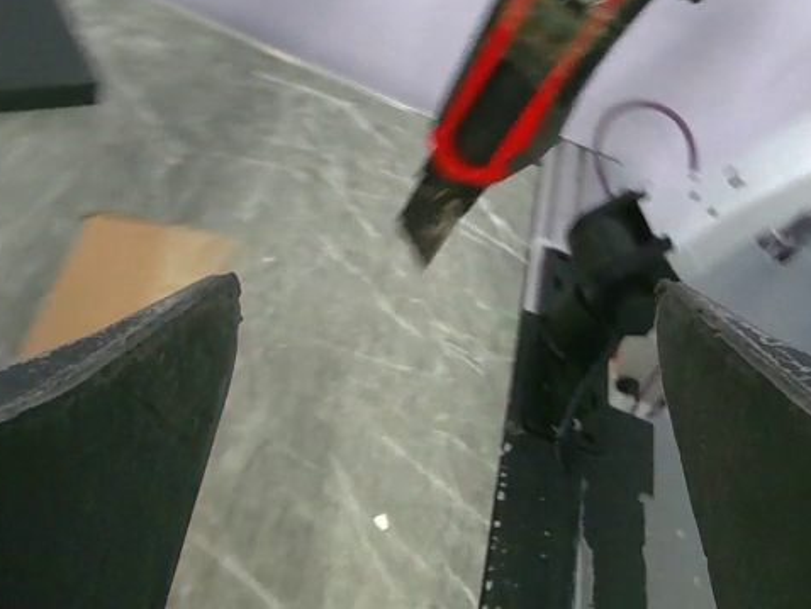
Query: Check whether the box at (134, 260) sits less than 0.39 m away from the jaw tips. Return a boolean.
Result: true
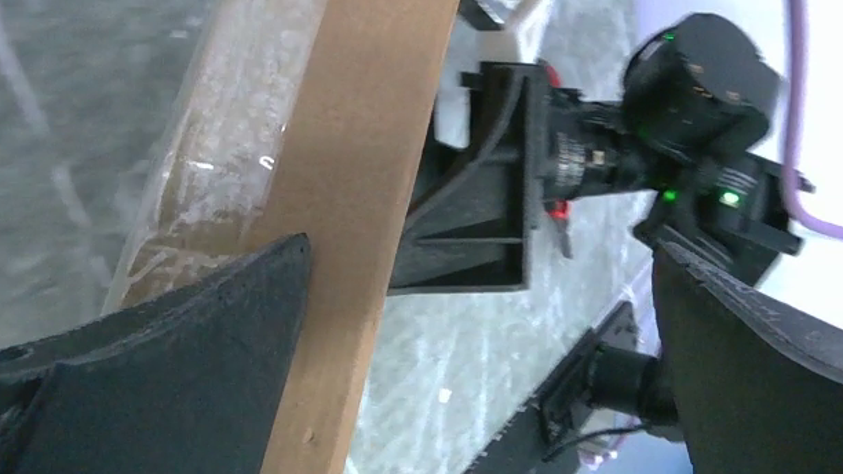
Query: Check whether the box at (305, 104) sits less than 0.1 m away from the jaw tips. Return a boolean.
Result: true
